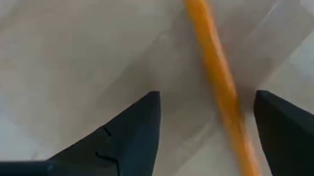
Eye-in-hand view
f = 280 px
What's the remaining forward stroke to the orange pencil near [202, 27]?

0.5 centimetres

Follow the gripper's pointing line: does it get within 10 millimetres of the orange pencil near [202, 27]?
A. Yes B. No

B

